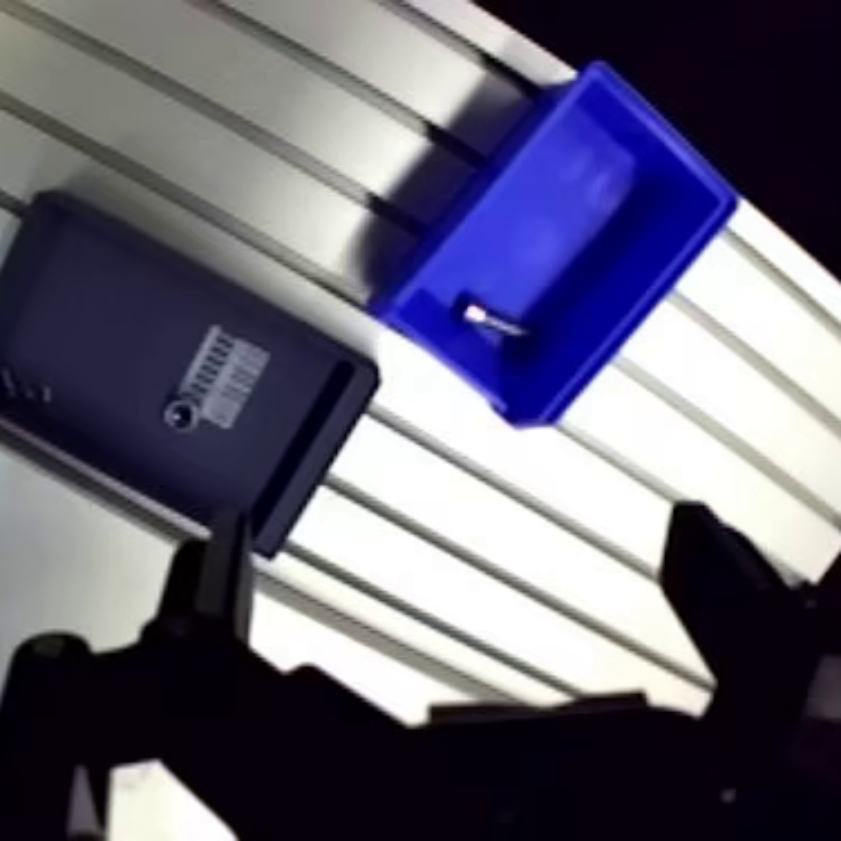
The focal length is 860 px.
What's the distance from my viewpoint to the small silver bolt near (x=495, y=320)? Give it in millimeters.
462 millimeters
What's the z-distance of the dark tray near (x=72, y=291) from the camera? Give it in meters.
0.463 meters
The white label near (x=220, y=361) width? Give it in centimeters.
3.6 centimeters
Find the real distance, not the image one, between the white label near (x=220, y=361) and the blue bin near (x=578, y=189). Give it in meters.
0.220 meters
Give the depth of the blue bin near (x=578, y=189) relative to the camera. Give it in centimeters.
44.3 centimeters
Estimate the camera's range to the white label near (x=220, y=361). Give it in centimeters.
47.4 centimeters
